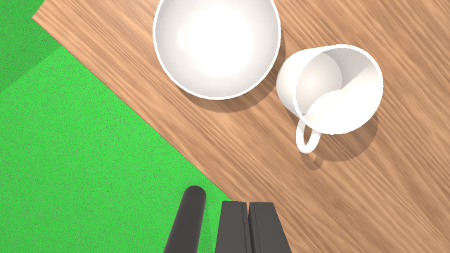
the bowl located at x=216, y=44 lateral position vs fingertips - 1.9 cm left.
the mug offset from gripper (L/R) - 13.4 cm right.
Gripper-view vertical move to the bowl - Up.
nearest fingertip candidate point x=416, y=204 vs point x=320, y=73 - Point x=320, y=73.
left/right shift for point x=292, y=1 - 7.8 cm right.
